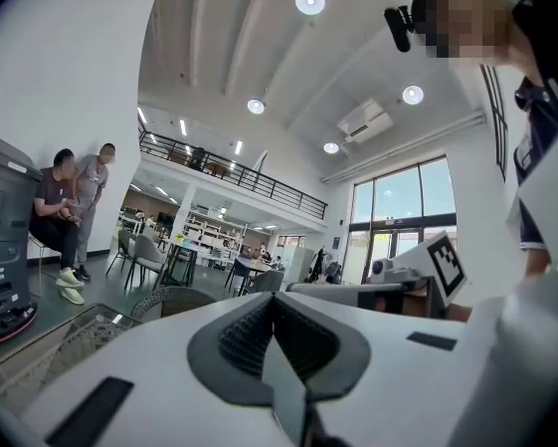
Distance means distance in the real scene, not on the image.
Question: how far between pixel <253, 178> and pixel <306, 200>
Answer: 2.40 m

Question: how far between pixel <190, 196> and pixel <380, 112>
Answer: 5.96 m

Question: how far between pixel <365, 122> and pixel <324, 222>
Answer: 3.94 m

